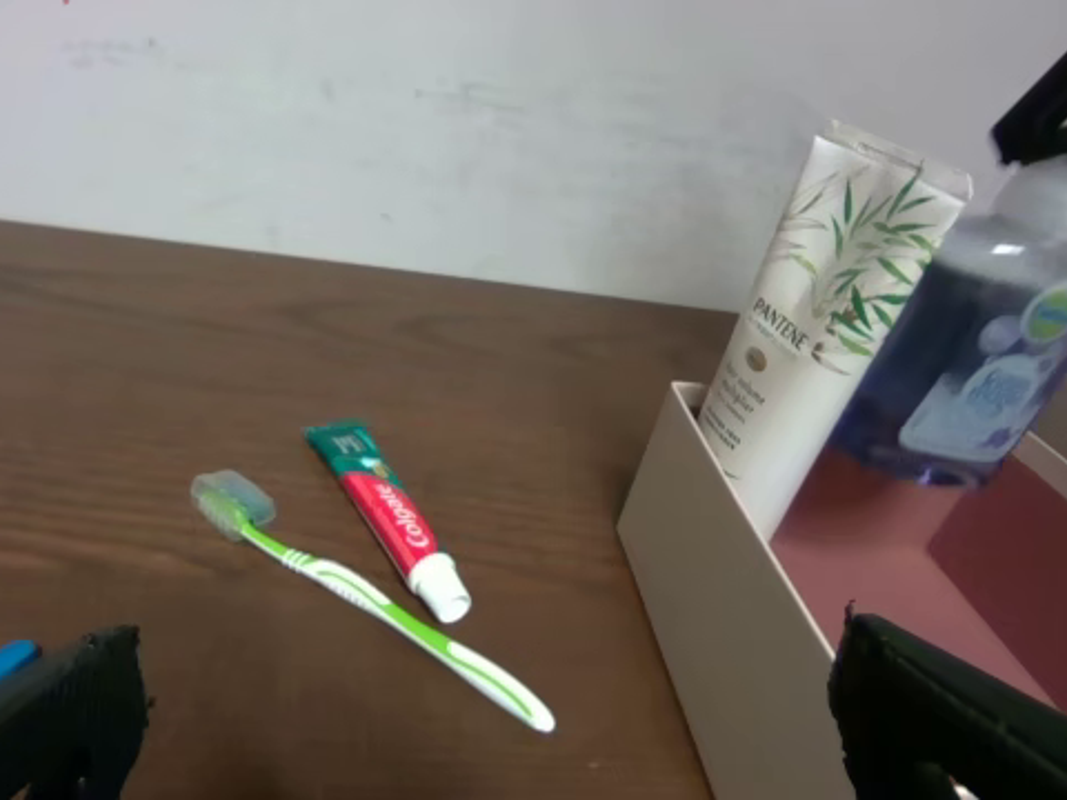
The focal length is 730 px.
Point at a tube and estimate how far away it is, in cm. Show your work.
Pixel: (876, 201)
Edges: (720, 463), (903, 150)
Size in the image = √((903 − 720)² + (463 − 150)²) = 363 px
Real size ≈ 12.6 cm
Distance = focal length × real size / size in the image = 730 × 12.6 / 363 = 25.3 cm
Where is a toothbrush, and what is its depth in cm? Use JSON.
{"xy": [234, 503], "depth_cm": 32.4}
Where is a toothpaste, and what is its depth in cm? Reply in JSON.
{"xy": [343, 443], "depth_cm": 37.5}
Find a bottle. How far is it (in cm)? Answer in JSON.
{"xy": [1025, 287], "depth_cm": 24.7}
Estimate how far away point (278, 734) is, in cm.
25.2
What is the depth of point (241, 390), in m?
0.42
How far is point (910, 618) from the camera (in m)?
0.36
